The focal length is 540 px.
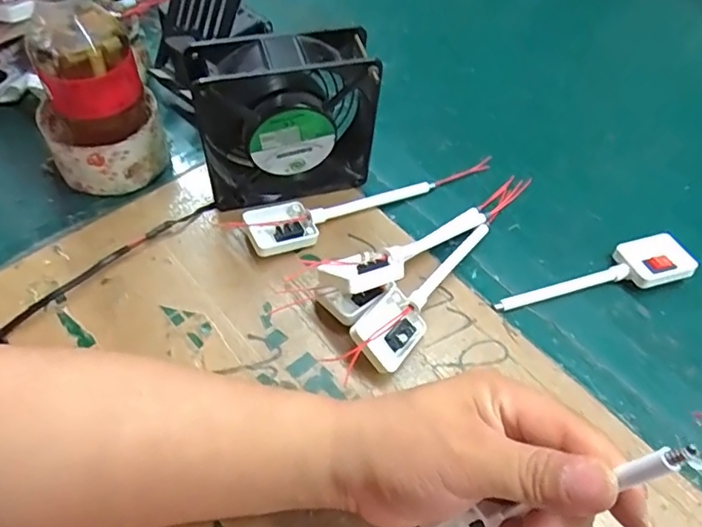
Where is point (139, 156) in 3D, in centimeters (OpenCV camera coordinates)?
(-15.5, -7.8, 39.8)

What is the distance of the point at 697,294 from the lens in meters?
0.407

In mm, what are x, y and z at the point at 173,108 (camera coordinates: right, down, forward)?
(-156, -136, 478)

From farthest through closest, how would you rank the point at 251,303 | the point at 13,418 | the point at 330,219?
1. the point at 330,219
2. the point at 251,303
3. the point at 13,418

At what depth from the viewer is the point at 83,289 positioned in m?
0.367

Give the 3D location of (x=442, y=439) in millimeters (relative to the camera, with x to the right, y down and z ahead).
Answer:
(39, 74, 230)

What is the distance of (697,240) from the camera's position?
43.5 centimetres

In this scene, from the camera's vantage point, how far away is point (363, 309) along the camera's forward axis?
35.6 cm

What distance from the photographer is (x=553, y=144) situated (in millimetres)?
487

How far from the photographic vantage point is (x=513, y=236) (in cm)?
42.5

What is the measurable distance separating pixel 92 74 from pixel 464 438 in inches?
12.10

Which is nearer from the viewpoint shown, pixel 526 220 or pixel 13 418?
pixel 13 418

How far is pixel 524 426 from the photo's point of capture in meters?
0.235

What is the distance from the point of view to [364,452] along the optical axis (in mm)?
245

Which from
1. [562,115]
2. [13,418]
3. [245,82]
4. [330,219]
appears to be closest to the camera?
[13,418]

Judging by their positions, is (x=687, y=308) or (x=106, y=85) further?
(x=687, y=308)

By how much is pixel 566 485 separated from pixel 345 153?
283mm

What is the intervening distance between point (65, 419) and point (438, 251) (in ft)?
0.862

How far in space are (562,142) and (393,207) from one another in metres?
0.180

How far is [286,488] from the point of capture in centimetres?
25.7

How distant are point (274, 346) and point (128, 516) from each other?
13.0 centimetres

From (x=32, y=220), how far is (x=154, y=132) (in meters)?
0.110

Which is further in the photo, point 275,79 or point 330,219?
point 330,219
